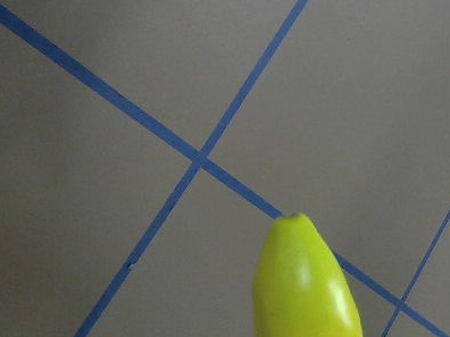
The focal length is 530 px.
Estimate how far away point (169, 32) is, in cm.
41.5
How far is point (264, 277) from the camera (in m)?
0.179
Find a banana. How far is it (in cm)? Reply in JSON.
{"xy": [306, 312], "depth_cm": 16.7}
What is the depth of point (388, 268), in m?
0.649
